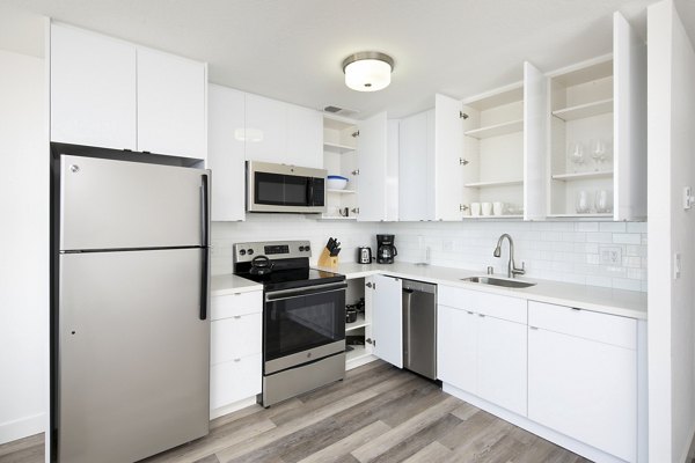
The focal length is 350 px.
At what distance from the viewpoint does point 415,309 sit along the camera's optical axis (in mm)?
2951

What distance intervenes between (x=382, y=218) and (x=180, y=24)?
2166mm

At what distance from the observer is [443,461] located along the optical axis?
6.63ft

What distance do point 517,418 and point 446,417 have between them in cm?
46

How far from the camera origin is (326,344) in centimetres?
285

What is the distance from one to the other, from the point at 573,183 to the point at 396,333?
1.82 meters

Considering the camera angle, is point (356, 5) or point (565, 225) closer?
point (356, 5)

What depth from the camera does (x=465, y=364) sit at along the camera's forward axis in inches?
103

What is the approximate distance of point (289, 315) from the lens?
2.65m

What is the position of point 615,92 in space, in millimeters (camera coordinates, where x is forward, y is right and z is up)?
(1827, 1388, 722)

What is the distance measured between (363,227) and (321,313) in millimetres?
1410

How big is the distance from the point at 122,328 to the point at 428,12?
228 cm

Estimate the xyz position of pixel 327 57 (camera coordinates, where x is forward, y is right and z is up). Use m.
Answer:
(2.27, -0.13, 1.12)

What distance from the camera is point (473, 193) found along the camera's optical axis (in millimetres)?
3117

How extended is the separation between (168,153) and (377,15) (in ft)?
4.80

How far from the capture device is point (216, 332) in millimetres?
2348

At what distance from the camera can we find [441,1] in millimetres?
1693

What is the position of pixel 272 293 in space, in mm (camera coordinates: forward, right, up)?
(2551, -540, -448)

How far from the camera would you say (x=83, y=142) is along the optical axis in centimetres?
193

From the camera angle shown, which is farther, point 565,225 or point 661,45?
point 565,225

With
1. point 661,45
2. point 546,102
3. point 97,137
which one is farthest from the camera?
point 546,102

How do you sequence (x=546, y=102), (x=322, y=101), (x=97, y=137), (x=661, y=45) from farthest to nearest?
(x=322, y=101) > (x=546, y=102) > (x=97, y=137) > (x=661, y=45)

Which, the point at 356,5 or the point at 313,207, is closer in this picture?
the point at 356,5
